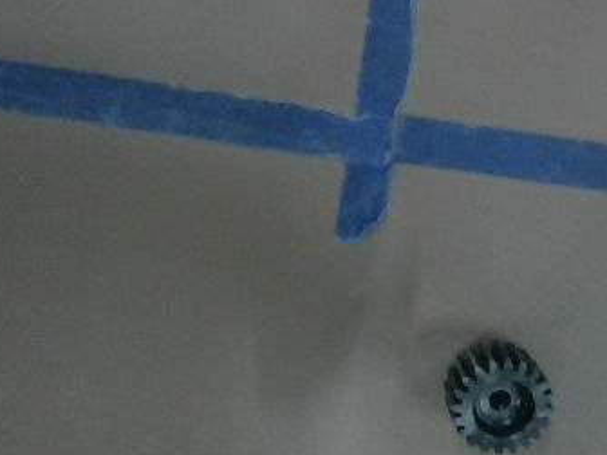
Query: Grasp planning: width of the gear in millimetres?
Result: 21 mm
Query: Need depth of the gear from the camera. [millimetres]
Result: 180 mm
